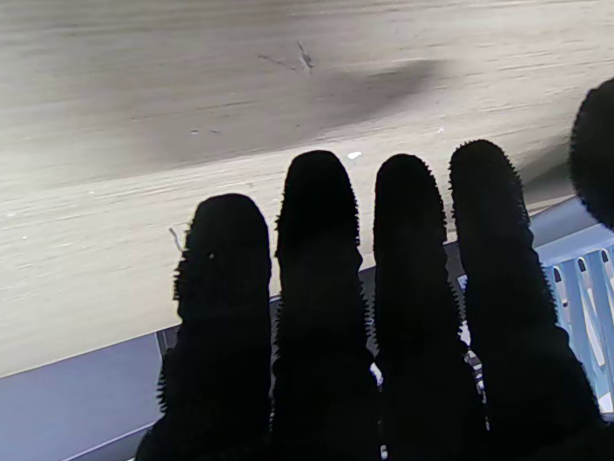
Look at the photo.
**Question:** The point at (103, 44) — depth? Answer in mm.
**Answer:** 99 mm or so.

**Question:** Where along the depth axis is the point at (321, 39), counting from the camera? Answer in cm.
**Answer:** That's 11.2 cm.

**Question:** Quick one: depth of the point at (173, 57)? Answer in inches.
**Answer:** 4.2 in, roughly.

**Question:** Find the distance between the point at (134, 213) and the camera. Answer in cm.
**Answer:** It's roughly 18.9 cm from the lens.

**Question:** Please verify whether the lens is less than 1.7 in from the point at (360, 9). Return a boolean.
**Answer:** False

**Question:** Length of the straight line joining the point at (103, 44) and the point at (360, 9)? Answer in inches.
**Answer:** That's roughly 2.1 in.

